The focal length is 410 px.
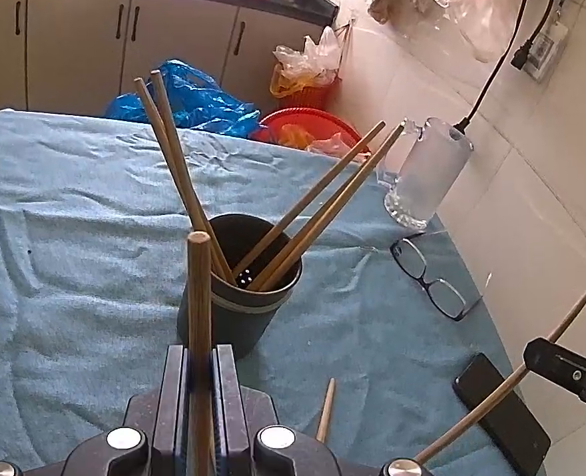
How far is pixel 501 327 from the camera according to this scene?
64.7cm

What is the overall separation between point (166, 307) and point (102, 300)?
0.191 ft

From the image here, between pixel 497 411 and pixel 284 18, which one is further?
pixel 284 18

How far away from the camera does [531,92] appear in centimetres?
60.8

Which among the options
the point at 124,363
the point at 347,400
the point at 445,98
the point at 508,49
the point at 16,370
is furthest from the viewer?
the point at 445,98

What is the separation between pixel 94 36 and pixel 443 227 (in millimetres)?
1247

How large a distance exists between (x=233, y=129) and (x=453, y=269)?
0.47 m

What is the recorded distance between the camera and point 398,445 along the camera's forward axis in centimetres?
33.6

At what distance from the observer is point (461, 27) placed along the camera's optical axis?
637 millimetres

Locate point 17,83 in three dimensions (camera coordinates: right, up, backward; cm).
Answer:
(-98.4, 59.7, -118.6)

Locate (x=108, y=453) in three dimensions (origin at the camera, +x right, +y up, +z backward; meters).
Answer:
(-0.033, -0.041, -0.063)

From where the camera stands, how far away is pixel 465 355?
0.45 metres

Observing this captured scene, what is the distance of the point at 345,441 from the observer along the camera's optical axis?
32.1 centimetres

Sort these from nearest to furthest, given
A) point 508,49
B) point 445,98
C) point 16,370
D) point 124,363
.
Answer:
point 16,370 → point 124,363 → point 508,49 → point 445,98

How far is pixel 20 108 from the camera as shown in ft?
4.13

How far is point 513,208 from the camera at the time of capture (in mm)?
651

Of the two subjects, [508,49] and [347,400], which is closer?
[347,400]

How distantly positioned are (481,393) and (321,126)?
0.79m

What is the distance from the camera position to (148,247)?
39.1 centimetres

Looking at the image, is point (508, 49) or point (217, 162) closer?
point (217, 162)

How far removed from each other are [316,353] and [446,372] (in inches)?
6.47

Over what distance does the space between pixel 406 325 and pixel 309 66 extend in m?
0.98

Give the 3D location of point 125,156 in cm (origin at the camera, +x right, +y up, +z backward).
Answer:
(-21.0, 10.6, -48.4)
